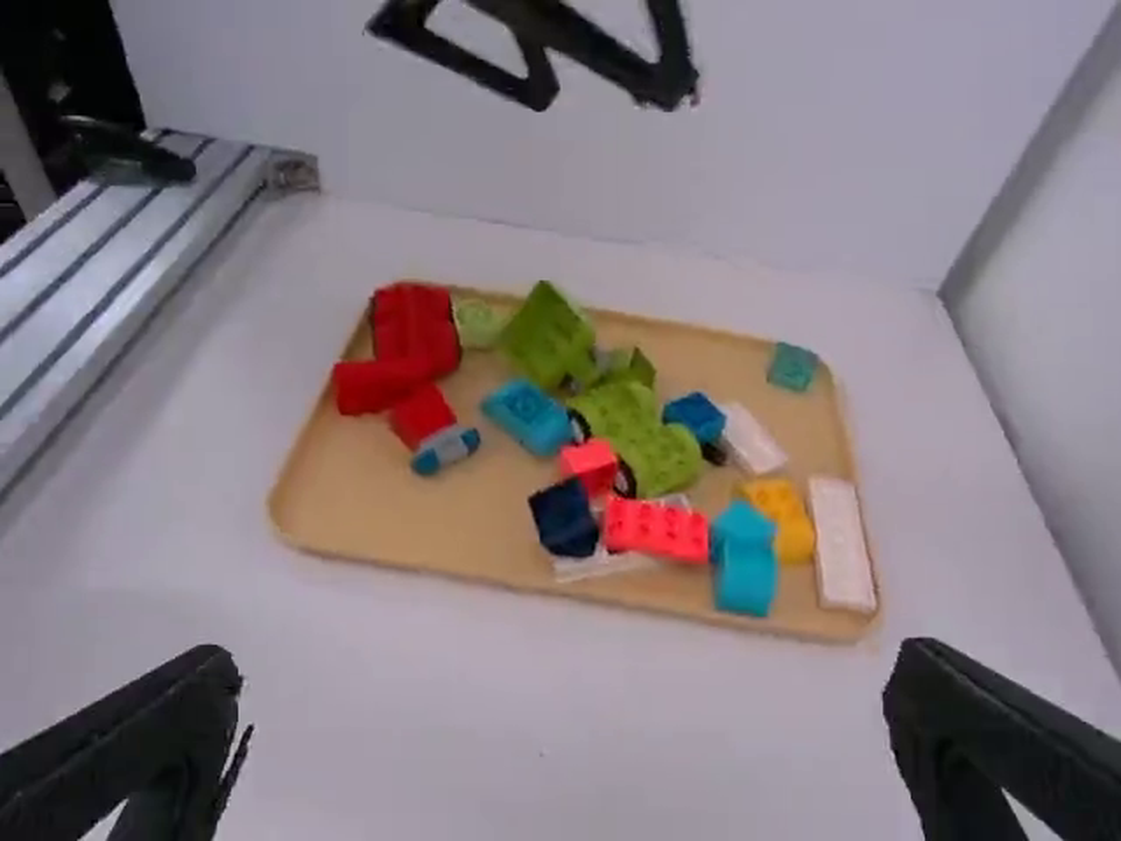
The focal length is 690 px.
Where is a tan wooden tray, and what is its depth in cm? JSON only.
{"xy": [347, 500], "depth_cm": 42.9}
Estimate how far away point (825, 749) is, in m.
0.364
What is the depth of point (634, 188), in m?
0.643
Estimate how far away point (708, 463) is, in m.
0.487
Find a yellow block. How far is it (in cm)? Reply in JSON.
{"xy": [776, 500], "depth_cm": 44.9}
